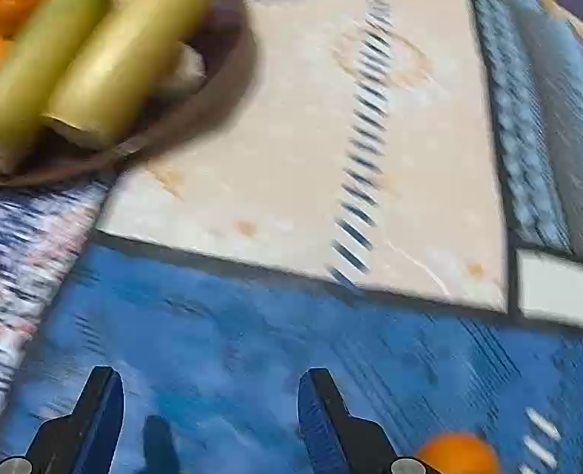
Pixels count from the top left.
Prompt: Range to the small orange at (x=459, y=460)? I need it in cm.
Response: ~11.1cm

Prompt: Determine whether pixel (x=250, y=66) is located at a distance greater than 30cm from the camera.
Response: no

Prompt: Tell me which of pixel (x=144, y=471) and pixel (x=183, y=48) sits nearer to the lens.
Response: pixel (x=144, y=471)

